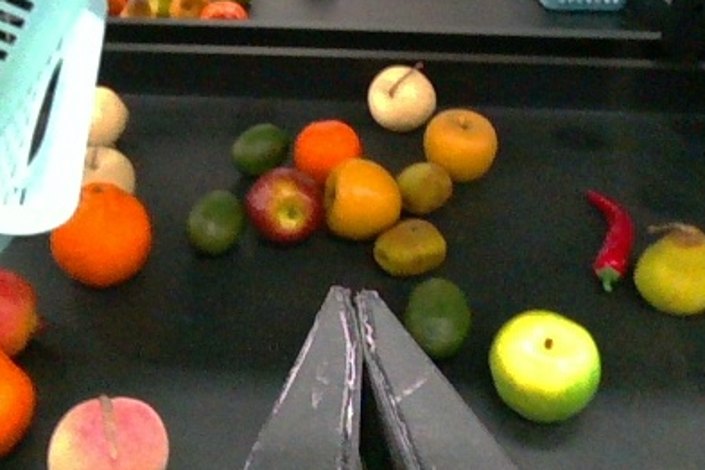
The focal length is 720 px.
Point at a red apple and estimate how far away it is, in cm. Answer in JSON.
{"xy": [282, 200], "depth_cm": 74.2}
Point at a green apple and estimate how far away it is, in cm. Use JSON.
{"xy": [542, 354], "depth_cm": 55.7}
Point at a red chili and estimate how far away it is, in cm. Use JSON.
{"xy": [614, 255], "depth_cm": 72.8}
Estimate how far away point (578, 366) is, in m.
0.55
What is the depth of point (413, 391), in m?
0.08
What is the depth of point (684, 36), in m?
1.06
